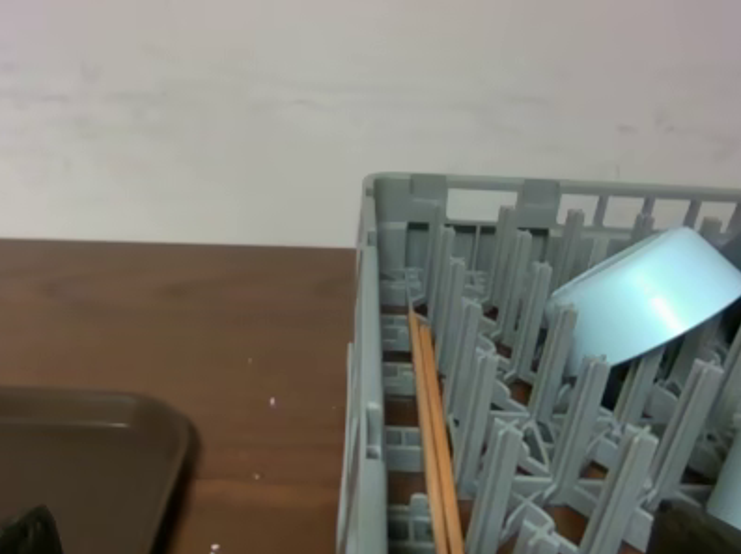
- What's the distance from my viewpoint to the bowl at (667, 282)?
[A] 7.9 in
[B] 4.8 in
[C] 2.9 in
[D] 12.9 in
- [D] 12.9 in
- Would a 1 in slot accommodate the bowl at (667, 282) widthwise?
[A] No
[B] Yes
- [A] No
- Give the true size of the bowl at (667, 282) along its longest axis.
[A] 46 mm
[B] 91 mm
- [B] 91 mm
